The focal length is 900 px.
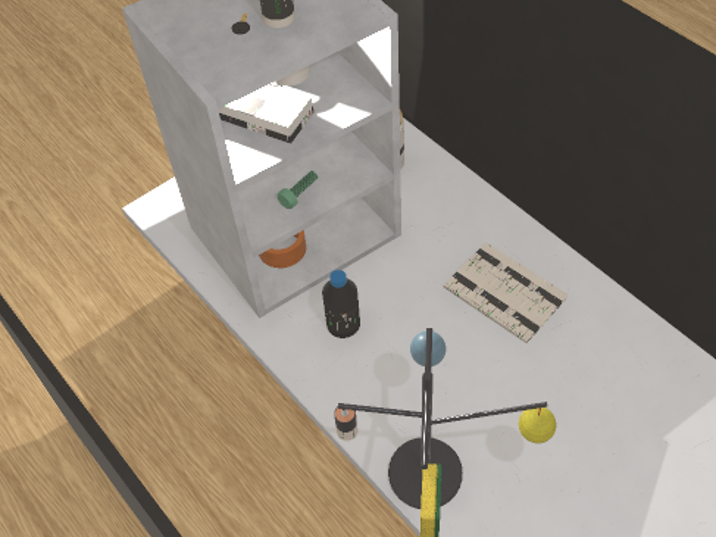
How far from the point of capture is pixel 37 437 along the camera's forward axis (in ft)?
7.611

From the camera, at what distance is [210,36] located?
4.537 ft

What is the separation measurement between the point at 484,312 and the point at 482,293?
4.4 cm

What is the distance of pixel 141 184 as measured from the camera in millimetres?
2813

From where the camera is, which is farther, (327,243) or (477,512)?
(327,243)

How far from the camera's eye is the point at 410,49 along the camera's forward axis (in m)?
2.036

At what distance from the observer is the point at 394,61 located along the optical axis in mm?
1464

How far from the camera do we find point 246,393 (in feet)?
7.750

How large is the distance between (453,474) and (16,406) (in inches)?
53.17

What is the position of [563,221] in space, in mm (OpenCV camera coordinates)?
(451, -103, 1943)

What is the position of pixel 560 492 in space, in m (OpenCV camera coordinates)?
(0.341, 0.375, 1.508)

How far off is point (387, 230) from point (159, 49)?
0.645 meters

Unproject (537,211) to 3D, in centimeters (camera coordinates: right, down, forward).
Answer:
(40.4, -12.9, 200.2)

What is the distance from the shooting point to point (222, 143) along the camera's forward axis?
1361 mm

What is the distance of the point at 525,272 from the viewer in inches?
69.42

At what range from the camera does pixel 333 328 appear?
1.690 meters

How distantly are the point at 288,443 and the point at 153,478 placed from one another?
1.110ft

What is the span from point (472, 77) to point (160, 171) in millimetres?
1281

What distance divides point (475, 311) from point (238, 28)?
70.3 centimetres
